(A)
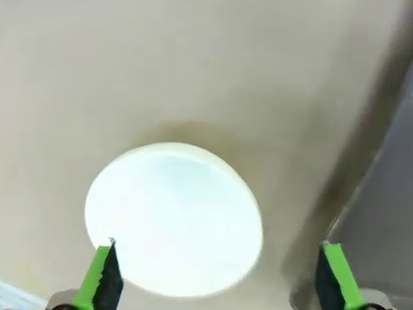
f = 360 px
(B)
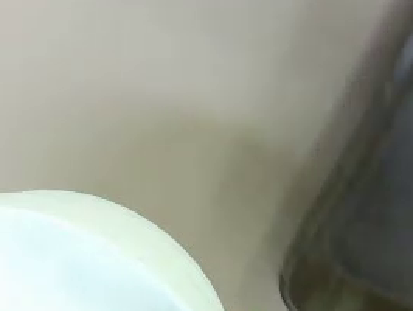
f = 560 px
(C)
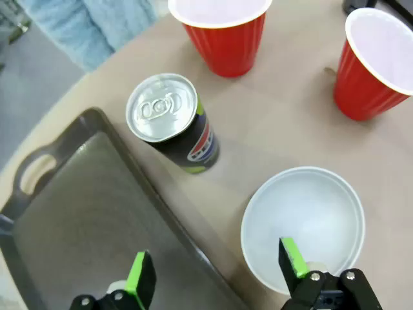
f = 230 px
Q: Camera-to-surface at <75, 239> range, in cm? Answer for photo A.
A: 29.5
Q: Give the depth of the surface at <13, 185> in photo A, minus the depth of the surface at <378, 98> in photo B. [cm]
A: 5.8
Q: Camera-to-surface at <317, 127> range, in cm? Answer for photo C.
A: 24.3
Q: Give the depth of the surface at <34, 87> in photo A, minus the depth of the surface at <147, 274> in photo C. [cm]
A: 13.1
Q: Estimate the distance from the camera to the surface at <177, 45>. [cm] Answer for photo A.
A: 21.6
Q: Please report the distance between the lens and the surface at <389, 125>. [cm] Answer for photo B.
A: 22.3
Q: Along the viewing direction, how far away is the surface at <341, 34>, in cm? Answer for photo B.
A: 21.7
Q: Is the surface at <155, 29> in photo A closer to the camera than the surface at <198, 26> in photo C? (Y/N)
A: N
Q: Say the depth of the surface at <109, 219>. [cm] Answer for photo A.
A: 21.6
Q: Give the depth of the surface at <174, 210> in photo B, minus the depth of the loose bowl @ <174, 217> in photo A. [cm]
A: 4.3
